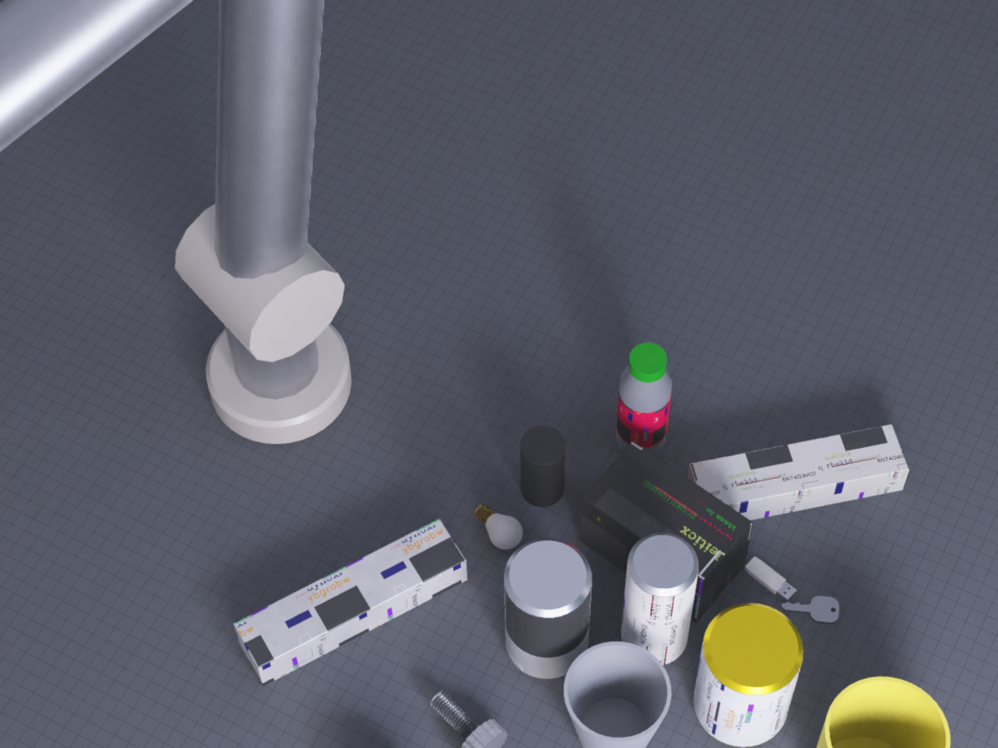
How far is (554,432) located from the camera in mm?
1620

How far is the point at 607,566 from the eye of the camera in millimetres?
1636

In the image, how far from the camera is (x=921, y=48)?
1.93 metres

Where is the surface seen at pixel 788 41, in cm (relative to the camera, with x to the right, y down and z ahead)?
(28.0, -32.2, 193.4)

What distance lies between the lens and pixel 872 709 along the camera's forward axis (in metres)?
1.50

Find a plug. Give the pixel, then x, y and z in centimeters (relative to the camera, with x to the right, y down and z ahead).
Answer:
(770, 578), at (22.0, 16.6, 162.0)

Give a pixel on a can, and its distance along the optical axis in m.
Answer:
(747, 674), 1.465 m

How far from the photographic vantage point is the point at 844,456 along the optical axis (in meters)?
1.65

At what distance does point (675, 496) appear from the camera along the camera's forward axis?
158.4 centimetres

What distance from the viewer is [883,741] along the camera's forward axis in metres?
1.55

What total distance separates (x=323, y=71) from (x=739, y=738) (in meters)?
0.78

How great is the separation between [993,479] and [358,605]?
0.54 m

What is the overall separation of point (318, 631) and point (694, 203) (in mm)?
549

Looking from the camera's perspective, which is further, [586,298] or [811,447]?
[586,298]

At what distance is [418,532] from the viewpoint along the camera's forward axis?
1.61m

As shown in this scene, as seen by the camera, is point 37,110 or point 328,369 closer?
point 37,110

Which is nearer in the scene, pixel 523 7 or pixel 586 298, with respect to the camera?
pixel 586 298

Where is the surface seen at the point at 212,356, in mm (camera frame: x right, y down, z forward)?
(-245, -15, 1708)

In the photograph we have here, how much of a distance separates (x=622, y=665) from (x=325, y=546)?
0.28 metres
